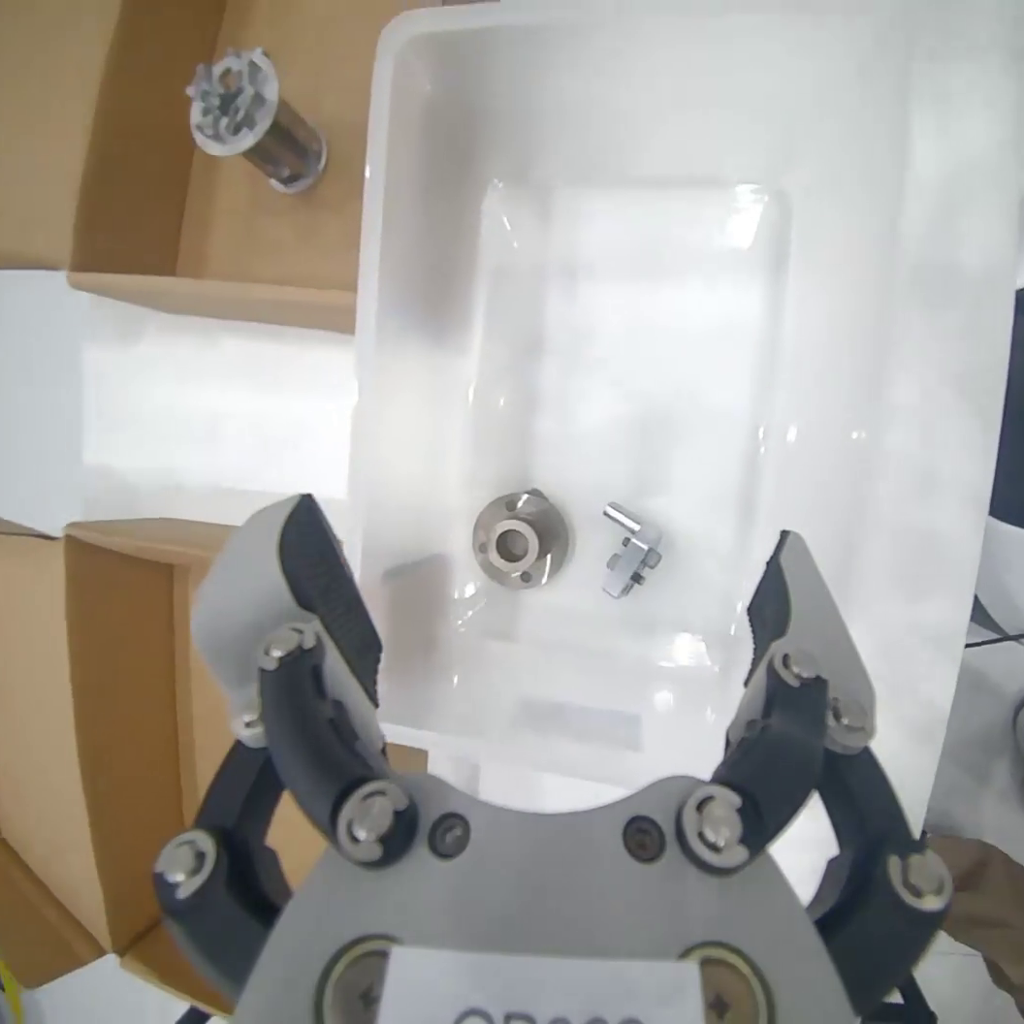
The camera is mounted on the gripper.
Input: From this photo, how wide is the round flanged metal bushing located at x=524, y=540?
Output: 5.5 centimeters or so.
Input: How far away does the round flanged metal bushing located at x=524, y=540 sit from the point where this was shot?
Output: It's about 25.6 centimeters away.
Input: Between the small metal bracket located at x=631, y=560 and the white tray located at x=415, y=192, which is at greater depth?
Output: The small metal bracket, by depth.
